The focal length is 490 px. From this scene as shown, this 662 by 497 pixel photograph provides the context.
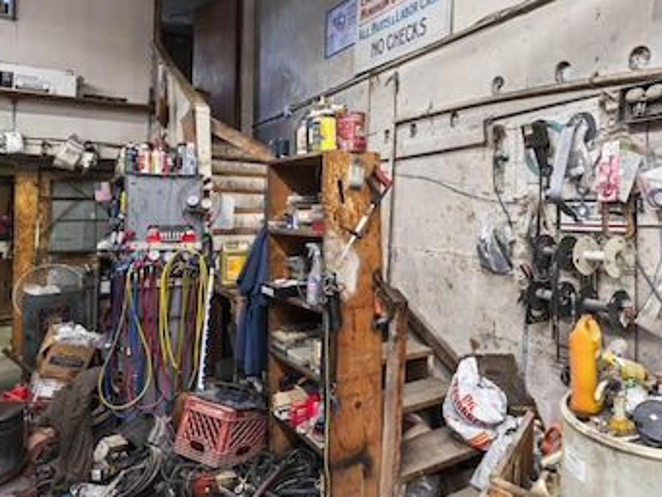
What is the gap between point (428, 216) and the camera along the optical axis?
3296 millimetres

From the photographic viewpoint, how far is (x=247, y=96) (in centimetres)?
682

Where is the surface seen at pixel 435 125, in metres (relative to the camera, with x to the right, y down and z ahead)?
(0.73, -0.85, 3.18)

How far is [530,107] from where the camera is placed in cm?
246

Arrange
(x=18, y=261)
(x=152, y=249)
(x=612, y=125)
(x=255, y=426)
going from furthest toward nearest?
(x=18, y=261) → (x=152, y=249) → (x=255, y=426) → (x=612, y=125)

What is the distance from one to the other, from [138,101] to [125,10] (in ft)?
3.96

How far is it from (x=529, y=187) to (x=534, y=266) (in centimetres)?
43

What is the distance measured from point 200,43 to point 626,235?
7.10 m

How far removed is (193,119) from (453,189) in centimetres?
282

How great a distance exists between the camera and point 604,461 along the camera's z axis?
1409 millimetres

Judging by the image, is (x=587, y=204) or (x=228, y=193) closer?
(x=587, y=204)

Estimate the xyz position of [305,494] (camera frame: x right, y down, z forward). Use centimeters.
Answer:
(-9, 121, 267)

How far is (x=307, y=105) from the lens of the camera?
5.06 metres

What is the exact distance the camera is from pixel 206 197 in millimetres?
4188

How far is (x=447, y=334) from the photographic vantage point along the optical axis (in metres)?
3.19

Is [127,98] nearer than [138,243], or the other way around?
[138,243]

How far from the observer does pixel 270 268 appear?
116 inches

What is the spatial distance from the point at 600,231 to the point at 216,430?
2.35 m

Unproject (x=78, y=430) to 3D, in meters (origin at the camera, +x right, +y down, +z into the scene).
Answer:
(-1.47, 1.06, 3.40)

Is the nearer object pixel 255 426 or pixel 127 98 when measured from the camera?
pixel 255 426

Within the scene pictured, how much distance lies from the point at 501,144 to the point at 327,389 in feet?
5.24

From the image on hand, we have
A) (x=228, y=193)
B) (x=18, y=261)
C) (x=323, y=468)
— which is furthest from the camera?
(x=18, y=261)

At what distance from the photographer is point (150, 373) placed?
12.7 ft
